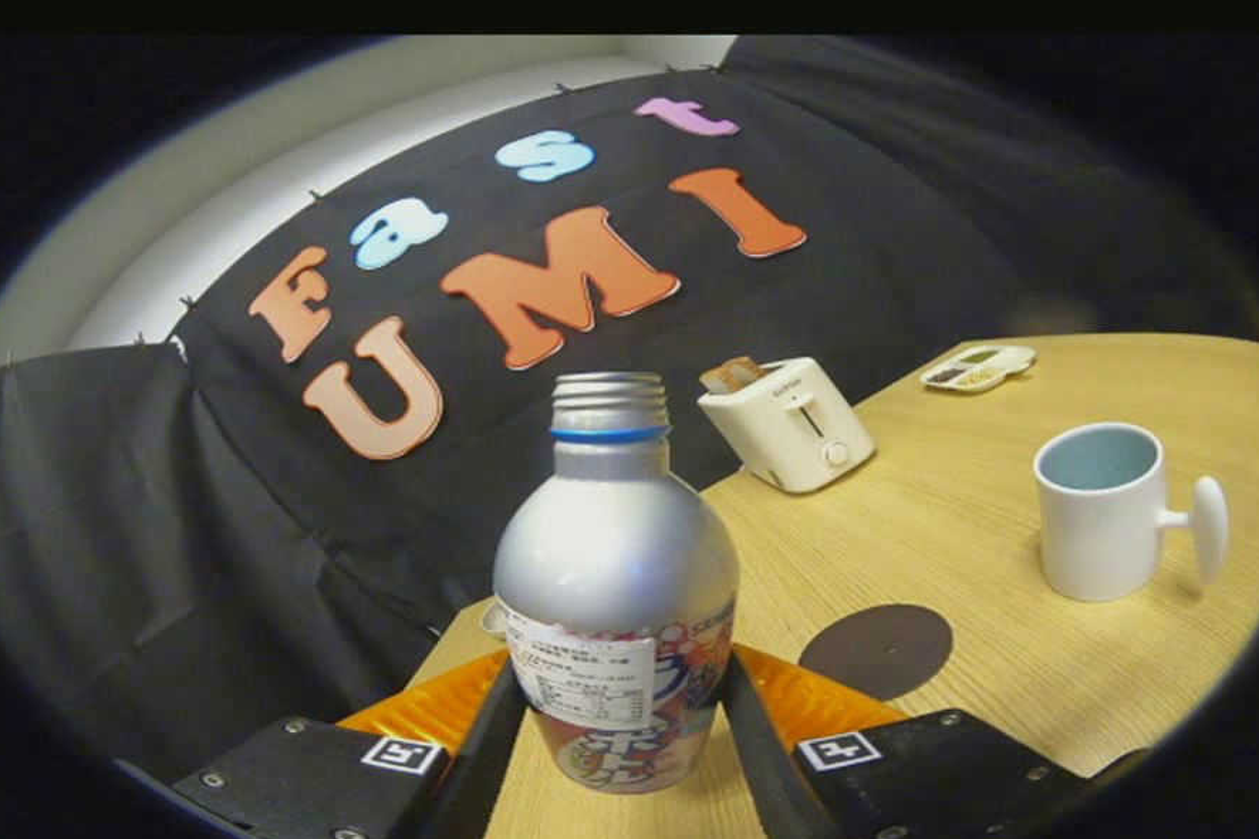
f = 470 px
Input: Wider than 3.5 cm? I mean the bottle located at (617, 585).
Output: Yes.
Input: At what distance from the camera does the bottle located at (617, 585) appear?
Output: 0.093 m.
